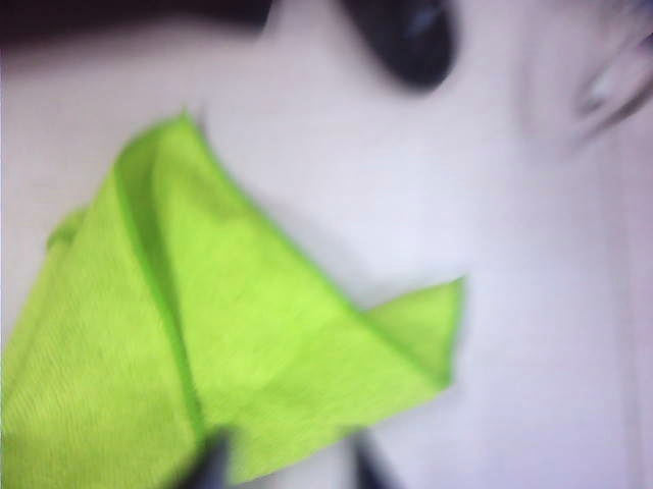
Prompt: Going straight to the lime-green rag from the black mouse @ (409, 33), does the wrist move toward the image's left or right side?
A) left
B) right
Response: A

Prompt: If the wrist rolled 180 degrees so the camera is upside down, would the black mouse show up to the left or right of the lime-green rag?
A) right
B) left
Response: B

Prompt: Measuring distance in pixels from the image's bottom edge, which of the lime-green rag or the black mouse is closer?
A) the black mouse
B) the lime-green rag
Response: B

